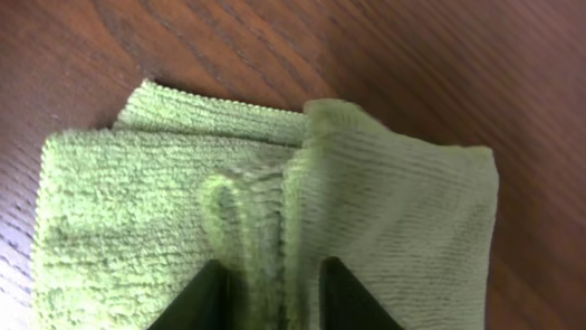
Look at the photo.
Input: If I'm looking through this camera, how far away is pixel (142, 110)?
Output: 142 millimetres.
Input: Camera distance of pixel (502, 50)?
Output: 196 millimetres.
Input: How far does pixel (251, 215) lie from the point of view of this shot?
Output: 111 millimetres.
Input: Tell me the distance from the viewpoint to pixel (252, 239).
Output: 110 millimetres.
